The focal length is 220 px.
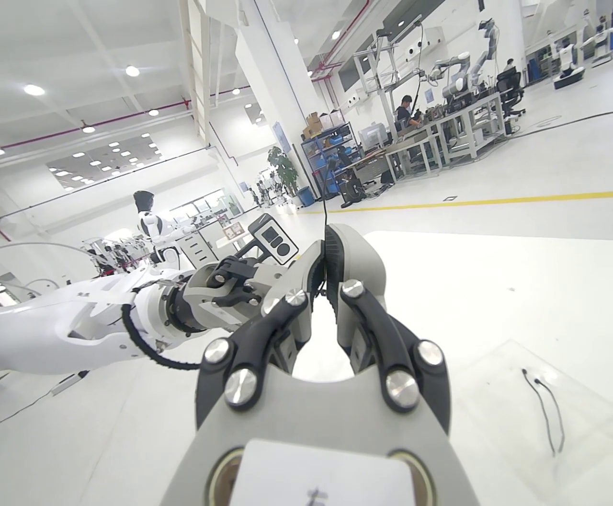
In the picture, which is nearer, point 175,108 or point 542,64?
point 542,64

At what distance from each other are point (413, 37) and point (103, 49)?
603.1cm

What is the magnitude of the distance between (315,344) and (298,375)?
0.068m

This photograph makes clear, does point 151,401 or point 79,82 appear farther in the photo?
point 79,82

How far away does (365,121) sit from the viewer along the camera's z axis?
204.61 inches

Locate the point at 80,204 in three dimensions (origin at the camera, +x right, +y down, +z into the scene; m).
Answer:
(-6.008, -0.789, 5.237)

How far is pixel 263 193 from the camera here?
21.445 ft

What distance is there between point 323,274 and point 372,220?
9.872ft

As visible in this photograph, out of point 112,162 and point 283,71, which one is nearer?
point 283,71

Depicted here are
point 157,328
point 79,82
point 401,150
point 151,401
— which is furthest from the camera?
point 79,82

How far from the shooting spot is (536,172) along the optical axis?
2.236 m

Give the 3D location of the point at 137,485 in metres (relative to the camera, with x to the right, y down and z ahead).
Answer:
(-0.919, 1.220, 1.031)

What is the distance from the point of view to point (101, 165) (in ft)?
18.459

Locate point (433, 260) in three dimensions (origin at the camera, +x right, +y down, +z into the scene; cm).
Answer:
(27.2, 6.0, 53.3)

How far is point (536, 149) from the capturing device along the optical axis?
2730mm

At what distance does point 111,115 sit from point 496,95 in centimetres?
862.5

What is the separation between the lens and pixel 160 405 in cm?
147.5

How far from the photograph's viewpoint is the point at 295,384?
0.061 meters

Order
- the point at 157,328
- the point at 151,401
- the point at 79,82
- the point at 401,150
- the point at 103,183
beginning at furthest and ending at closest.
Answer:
the point at 103,183
the point at 79,82
the point at 401,150
the point at 151,401
the point at 157,328

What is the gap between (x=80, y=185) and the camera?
17.836 ft

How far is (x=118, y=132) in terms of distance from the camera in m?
5.693

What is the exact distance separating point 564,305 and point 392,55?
5211mm

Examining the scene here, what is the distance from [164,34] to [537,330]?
7.220m
